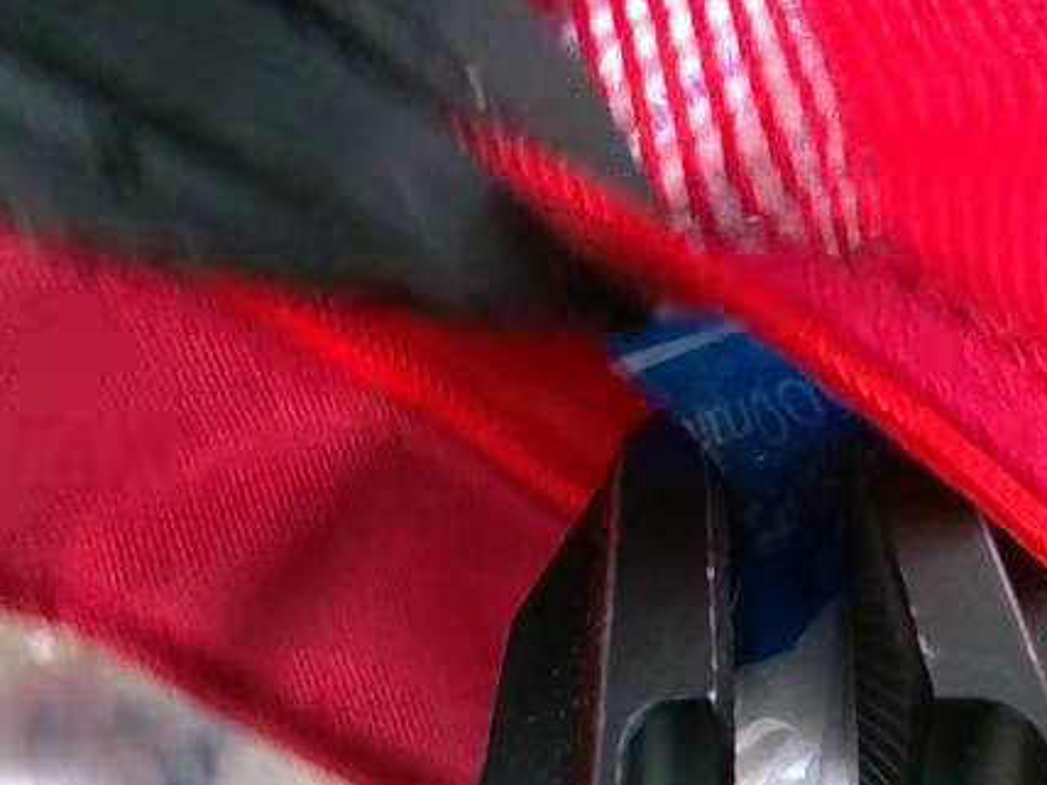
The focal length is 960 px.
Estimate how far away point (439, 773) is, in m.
0.096
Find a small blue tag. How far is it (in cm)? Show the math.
Position in the image: (779, 438)
Endpoints: (708, 321), (824, 604)
Size in the image = √((824 − 708)² + (604 − 321)²) = 306 px
Actual size ≈ 2.5 cm
Distance = focal length × actual size ÷ size in the image = 960 × 2.5 ÷ 306 = 7.8 cm
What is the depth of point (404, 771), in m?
0.096
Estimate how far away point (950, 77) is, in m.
0.094
